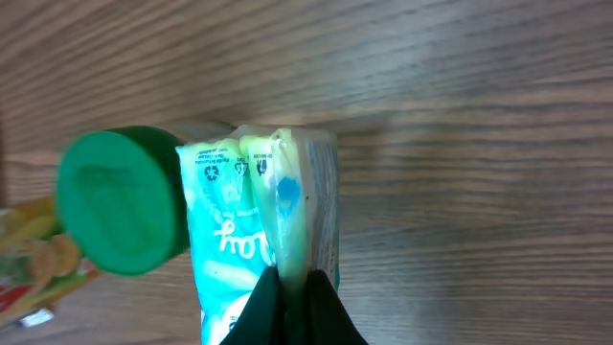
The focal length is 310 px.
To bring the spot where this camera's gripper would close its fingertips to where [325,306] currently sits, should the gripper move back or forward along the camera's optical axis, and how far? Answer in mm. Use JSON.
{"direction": "back", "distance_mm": 25}

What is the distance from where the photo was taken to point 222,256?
10.0 centimetres

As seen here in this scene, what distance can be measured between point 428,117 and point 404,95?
0.057ft

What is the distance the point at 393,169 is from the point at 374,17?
0.083 metres

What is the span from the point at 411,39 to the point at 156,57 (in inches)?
6.42

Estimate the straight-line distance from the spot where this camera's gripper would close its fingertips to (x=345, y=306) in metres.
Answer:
0.123

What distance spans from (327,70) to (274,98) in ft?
0.118

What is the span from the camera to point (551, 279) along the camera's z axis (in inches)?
6.45

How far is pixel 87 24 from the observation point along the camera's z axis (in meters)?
0.220

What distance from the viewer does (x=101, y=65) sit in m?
0.223

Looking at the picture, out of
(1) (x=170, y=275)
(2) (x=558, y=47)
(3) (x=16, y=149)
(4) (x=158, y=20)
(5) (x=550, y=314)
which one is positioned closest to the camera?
(2) (x=558, y=47)

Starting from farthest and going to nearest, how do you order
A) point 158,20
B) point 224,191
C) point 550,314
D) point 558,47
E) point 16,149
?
point 16,149 > point 158,20 > point 550,314 > point 558,47 > point 224,191

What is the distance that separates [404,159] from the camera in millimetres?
175

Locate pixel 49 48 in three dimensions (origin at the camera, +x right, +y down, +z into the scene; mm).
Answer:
(-194, -93, 234)

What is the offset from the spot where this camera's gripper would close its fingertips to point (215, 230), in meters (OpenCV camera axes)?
(-0.028, -0.016, 0.005)

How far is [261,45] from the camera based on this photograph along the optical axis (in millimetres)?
186

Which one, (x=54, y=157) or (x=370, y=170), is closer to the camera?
(x=370, y=170)

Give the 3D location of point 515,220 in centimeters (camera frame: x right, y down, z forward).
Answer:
(11.3, 2.6, 16.4)

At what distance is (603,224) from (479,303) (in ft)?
0.239

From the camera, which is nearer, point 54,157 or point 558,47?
point 558,47

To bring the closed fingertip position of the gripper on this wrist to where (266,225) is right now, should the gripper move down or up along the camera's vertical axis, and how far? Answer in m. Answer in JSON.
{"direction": "up", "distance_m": 0.019}

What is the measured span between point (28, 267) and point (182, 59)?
14.9 centimetres

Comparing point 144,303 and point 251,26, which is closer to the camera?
point 251,26

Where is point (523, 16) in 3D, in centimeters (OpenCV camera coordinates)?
(10.5, -7.4, 14.6)

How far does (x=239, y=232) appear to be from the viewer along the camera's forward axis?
97 mm

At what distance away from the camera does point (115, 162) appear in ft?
0.418

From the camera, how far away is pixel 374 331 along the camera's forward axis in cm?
20.0
